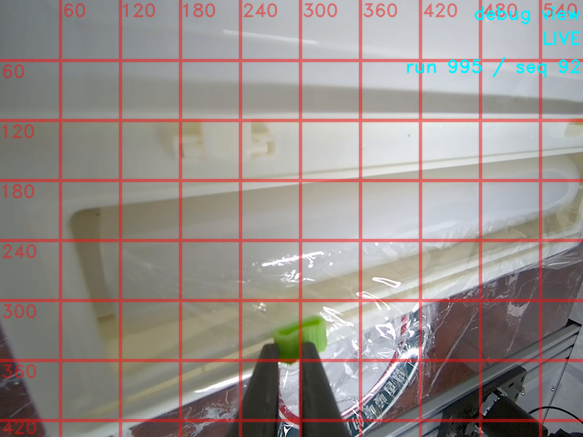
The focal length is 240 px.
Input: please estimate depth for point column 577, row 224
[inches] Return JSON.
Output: {"answer_in": 6.8}
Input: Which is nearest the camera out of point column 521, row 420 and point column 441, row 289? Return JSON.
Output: {"answer": "point column 441, row 289"}
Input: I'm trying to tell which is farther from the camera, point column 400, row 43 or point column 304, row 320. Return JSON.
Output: {"answer": "point column 304, row 320"}
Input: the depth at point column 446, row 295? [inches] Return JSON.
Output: {"answer_in": 5.0}
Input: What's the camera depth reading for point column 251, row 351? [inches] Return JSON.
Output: {"answer_in": 3.7}
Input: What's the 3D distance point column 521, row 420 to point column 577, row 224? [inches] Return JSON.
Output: {"answer_in": 13.7}
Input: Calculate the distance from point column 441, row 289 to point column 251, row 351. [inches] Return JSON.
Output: {"answer_in": 3.9}
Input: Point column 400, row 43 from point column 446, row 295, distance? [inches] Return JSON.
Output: {"answer_in": 4.5}
